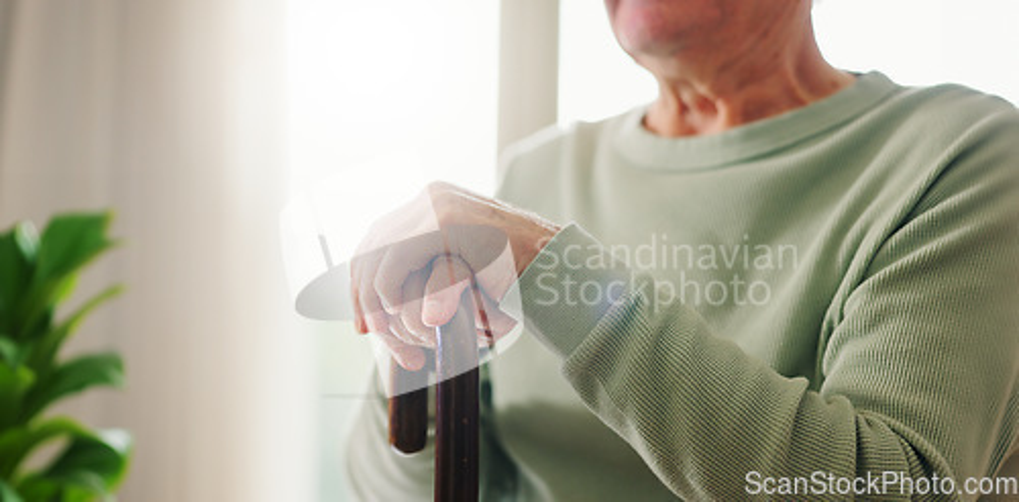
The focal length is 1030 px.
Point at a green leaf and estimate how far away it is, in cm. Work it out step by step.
Pixel: (62, 262)
Opposite edges: (17, 335), (92, 213)
Apparent size = √((92 - 17)² + (335 - 213)²) = 143 px
Physical size ≈ 12.0 cm
Depth = focal length × physical size / apparent size = 1030 × 12.0 / 143 = 86.4 cm
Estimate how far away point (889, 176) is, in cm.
126.1
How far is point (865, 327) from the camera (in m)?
1.121
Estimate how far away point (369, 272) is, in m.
1.036
